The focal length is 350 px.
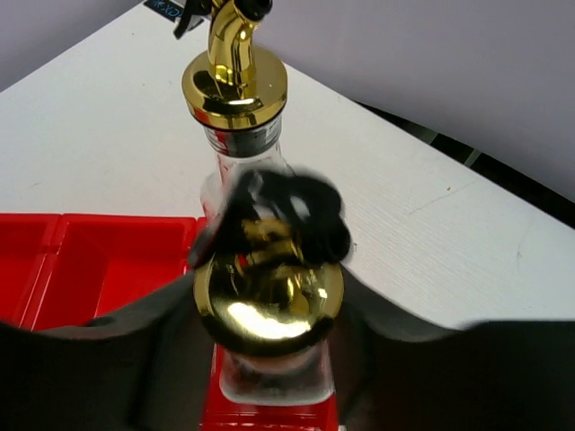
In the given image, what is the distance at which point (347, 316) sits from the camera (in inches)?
3.42

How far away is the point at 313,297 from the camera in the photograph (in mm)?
94

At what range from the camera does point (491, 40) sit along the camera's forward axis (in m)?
0.340

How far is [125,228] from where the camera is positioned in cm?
30.7

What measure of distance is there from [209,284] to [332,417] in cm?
20.9

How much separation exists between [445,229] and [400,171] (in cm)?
8.4

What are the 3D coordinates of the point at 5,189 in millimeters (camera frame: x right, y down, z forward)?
(-332, -36, 409)

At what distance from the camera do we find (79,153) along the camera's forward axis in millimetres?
431

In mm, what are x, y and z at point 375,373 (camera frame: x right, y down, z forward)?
(15, 26, 60)

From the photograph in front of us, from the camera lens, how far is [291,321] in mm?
93

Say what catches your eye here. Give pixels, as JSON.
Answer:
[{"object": "tall clear glass bottle", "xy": [270, 301]}]

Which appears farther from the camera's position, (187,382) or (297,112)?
(297,112)

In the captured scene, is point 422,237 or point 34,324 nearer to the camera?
point 34,324

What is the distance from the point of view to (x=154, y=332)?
0.233ft

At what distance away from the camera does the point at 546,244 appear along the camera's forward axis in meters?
0.374

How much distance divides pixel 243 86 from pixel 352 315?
0.075m

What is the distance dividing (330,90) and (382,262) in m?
0.248

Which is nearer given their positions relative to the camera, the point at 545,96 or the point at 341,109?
the point at 545,96
